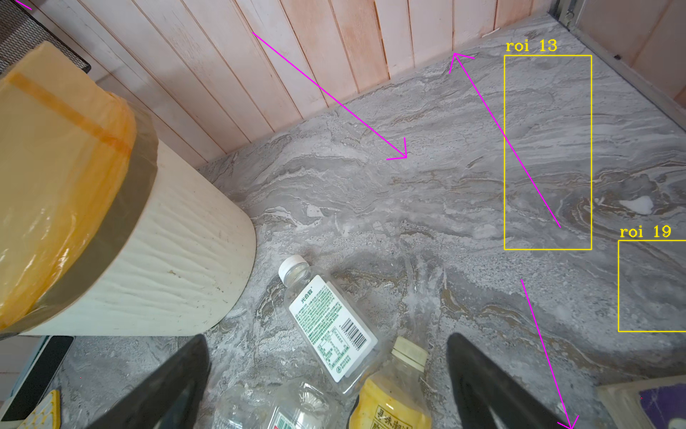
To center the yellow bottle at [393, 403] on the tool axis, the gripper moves 6 centimetres to the right and 13 centimetres down.
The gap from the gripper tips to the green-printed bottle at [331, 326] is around 18 centimetres.
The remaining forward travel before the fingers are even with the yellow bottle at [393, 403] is 4 centimetres.
